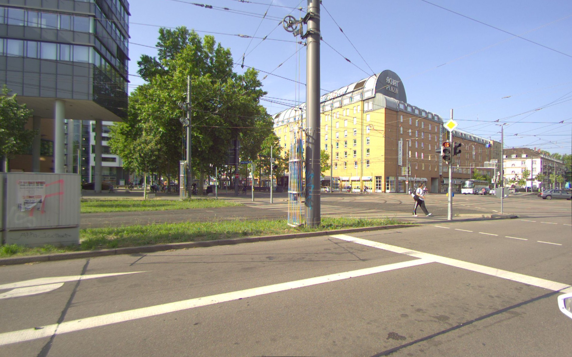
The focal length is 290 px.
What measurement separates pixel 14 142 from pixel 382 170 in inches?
2548

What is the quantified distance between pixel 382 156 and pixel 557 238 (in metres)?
63.1

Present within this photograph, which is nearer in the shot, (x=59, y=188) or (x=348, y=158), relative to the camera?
(x=59, y=188)

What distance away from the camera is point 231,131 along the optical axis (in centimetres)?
3928

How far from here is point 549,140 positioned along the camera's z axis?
89.0ft

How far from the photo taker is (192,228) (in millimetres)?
9158

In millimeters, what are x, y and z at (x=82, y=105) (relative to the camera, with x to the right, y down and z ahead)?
(-24123, -8514, 34478)

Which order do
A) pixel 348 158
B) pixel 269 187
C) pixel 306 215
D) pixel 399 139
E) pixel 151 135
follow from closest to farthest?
pixel 306 215 → pixel 151 135 → pixel 269 187 → pixel 399 139 → pixel 348 158

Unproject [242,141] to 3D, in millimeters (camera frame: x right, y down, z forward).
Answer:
(-10929, -9132, 71003)

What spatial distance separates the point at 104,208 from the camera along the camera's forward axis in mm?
15517

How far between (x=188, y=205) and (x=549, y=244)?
17242 mm

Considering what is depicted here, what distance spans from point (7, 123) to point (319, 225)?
18039 mm

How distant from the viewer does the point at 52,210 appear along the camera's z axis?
6.00m

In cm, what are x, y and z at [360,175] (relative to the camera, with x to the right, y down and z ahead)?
(1837, -119, 7404)

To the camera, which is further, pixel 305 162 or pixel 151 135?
pixel 151 135

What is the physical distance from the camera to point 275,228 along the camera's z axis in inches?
319

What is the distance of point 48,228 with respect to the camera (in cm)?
598

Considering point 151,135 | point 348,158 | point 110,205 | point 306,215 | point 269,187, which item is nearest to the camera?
point 306,215

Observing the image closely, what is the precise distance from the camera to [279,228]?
806 cm

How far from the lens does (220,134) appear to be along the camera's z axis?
3517 centimetres

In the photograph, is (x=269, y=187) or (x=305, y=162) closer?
(x=305, y=162)

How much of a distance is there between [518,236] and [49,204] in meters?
11.5

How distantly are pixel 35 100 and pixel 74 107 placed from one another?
145 inches
